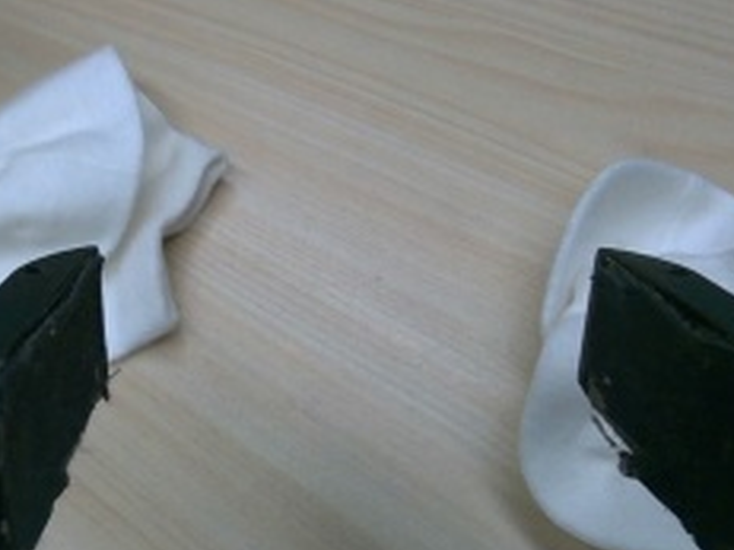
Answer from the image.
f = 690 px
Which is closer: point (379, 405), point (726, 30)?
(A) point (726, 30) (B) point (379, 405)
(B) point (379, 405)
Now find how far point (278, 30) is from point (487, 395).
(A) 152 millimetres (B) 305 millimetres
(A) 152 millimetres
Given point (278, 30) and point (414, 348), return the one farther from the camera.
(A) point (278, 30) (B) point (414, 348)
(A) point (278, 30)
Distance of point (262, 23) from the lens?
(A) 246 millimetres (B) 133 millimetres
(A) 246 millimetres
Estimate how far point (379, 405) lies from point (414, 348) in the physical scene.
17 millimetres
